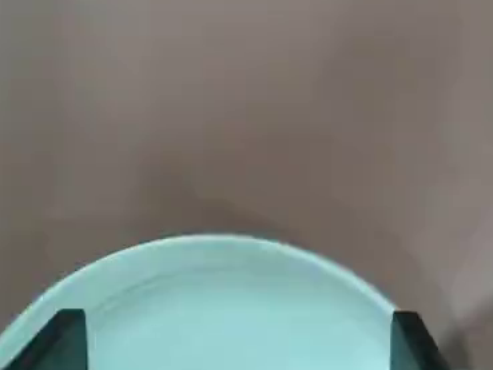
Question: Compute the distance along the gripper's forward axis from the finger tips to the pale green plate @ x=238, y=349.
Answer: 5.4 centimeters

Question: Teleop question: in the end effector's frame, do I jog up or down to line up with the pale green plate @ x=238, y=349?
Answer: down

